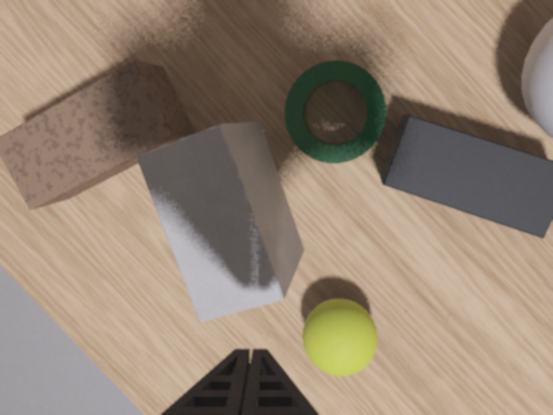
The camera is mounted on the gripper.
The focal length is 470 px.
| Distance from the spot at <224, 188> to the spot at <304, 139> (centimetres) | 6 centimeters |
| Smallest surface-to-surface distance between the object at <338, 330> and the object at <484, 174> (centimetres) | 7 centimeters |
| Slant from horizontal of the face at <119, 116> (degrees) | 0° |
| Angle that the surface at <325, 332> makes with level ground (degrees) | 37° |
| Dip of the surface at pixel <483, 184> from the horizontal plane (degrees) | 0° |
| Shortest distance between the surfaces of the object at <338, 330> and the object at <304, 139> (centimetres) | 7 centimeters |
